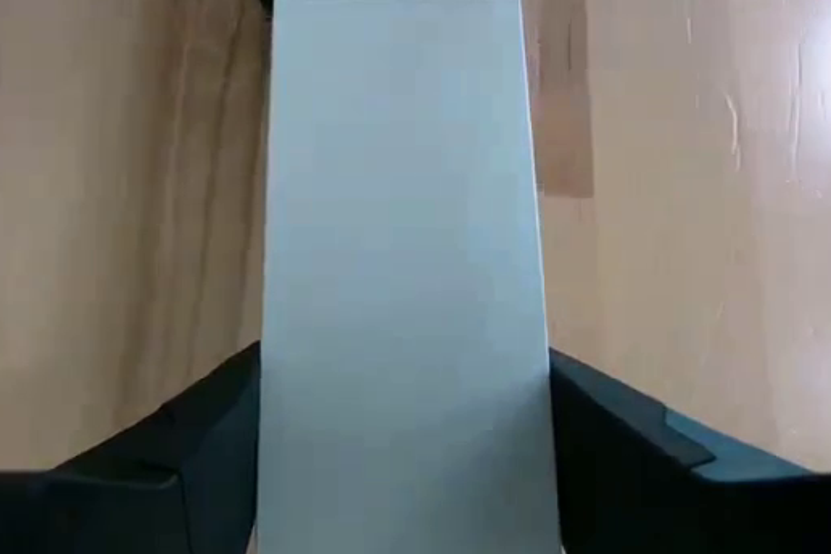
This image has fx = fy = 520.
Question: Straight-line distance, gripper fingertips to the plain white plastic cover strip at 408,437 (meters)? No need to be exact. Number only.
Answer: 0.03

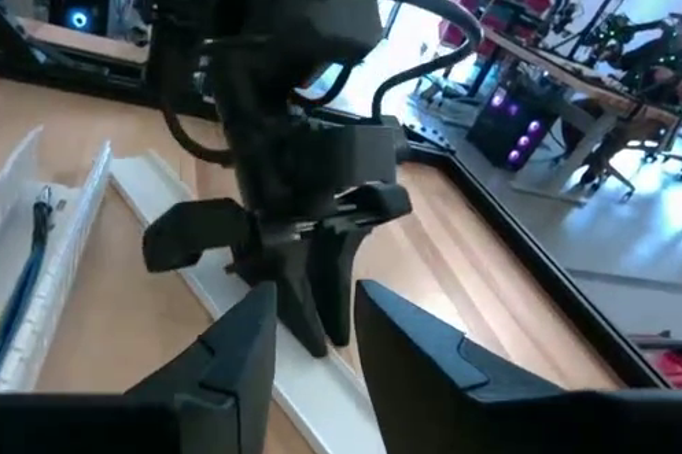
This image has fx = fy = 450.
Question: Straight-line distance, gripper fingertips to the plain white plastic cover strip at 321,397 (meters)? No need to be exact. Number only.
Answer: 0.16

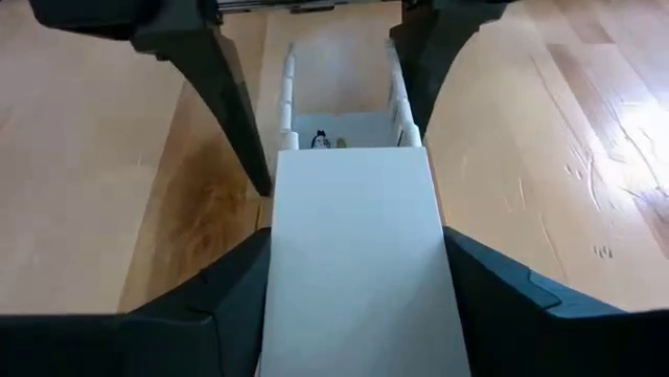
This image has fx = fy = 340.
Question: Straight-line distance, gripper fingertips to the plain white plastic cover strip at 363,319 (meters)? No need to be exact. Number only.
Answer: 0.03

